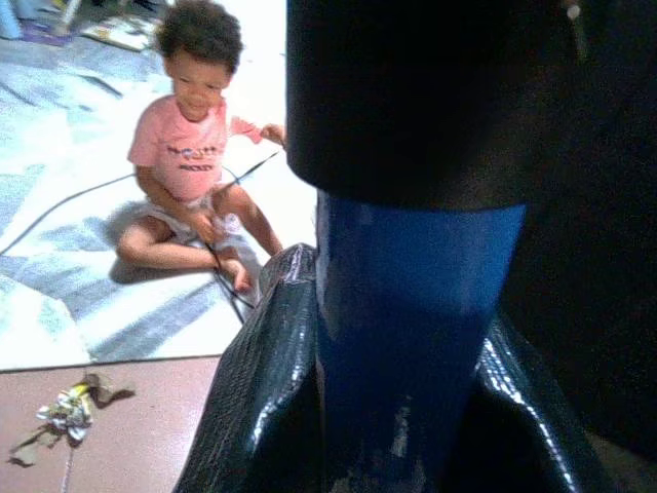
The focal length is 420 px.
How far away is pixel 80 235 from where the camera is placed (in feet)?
3.438

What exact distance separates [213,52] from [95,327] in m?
0.621

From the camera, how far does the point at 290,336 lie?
0.201 feet

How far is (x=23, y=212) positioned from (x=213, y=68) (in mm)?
642

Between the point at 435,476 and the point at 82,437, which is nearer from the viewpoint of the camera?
the point at 435,476

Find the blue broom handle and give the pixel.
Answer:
[412,329]

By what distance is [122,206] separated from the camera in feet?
3.800

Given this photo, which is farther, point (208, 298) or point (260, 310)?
point (208, 298)

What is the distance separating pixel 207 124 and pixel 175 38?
0.643ft

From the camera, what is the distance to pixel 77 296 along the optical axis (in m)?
0.919

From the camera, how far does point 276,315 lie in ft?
0.211

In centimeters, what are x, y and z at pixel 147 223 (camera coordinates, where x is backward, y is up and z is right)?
(-102.3, 4.0, -44.4)

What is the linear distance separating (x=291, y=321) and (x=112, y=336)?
0.941 m

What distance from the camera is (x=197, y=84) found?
0.870m

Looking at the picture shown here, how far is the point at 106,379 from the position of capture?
80.2cm

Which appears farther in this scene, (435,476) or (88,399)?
(88,399)

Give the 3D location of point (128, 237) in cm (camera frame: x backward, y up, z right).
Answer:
(-96.9, 0.4, -46.5)

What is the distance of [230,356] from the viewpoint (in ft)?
0.205
